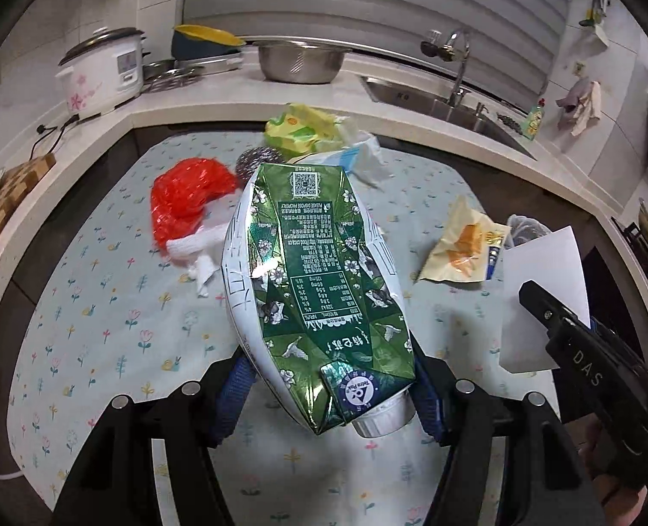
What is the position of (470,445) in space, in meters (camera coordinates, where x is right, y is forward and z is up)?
(0.037, 0.047, -0.046)

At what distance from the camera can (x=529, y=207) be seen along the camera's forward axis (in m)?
0.63

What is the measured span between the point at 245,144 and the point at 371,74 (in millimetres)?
703

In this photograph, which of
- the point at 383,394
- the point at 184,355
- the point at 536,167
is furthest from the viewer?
the point at 536,167

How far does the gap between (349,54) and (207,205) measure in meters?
0.90

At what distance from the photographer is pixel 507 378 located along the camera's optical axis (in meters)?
0.22

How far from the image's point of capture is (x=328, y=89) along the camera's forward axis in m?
0.56

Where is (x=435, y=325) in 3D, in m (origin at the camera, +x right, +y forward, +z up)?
(0.116, 0.252, -0.065)

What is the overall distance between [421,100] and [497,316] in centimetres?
90.8

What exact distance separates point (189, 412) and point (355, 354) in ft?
0.20

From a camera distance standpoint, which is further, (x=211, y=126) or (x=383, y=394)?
(x=211, y=126)

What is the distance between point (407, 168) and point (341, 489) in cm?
49.7

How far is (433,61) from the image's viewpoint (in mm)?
789

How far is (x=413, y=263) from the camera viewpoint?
0.30 meters

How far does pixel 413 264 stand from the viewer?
30.3cm

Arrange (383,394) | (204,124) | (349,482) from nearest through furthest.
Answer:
1. (383,394)
2. (349,482)
3. (204,124)

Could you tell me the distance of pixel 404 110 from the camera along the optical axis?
0.53 meters

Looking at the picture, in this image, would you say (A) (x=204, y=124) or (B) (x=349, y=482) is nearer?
(B) (x=349, y=482)

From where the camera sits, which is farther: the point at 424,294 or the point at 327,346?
the point at 424,294

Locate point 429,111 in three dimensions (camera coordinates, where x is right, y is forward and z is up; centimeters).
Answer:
(41.2, 85.6, 59.8)

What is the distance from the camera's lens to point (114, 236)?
0.28 meters

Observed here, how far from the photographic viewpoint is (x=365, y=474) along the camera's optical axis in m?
0.16

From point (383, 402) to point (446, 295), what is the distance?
0.750 ft
